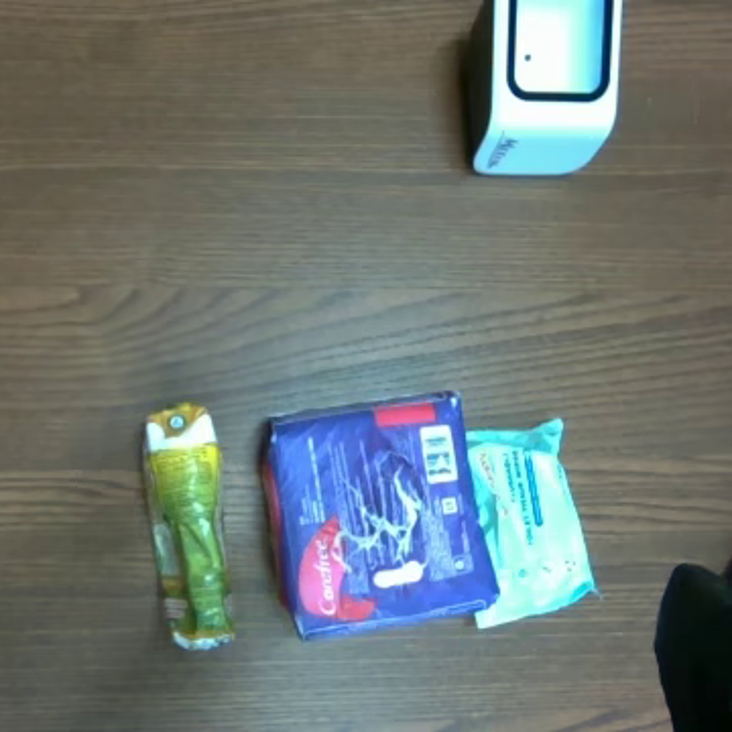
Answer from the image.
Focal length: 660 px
Is the width of the purple packet @ 375,531 greater than 0.065 m? Yes or no?
yes

For the teal packet @ 529,519 to end up at the purple packet @ 375,531, does it shift right or left?
left

